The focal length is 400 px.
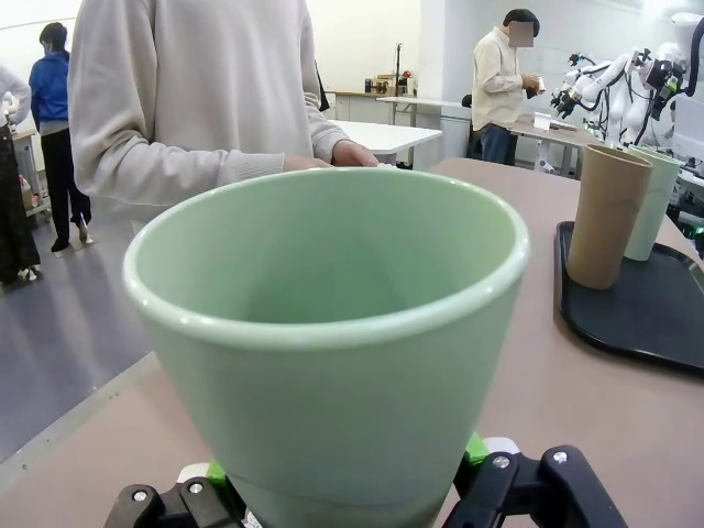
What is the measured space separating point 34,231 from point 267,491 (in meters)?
3.949

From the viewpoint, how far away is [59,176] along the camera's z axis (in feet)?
7.386

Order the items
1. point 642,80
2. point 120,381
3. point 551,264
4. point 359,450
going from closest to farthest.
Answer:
point 359,450, point 551,264, point 642,80, point 120,381

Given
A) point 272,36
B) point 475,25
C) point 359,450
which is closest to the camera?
point 359,450

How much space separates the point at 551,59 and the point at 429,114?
170.2 centimetres

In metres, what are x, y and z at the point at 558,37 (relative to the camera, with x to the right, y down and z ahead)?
(2.406, -2.661, 3.533)

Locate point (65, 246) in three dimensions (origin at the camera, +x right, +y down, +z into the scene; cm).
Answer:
(-214.2, -18.9, 250.5)

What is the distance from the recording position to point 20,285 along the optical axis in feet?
6.640

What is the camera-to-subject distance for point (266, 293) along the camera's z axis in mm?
113

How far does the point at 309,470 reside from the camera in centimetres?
6.5

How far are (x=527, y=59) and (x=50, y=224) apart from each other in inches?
210.60

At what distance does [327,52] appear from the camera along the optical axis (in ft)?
15.073

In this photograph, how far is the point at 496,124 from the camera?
226.2 cm

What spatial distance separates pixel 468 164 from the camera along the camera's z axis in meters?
0.941

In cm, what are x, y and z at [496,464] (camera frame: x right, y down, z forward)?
(3.9, 5.0, 8.9)

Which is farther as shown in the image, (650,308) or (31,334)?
(31,334)

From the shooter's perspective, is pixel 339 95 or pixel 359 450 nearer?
pixel 359 450

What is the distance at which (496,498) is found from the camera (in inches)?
3.04

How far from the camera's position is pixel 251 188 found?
3.97 inches

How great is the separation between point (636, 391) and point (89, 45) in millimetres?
692

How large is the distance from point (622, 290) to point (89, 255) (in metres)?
2.962

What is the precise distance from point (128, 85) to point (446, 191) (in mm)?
470

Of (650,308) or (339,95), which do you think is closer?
(650,308)
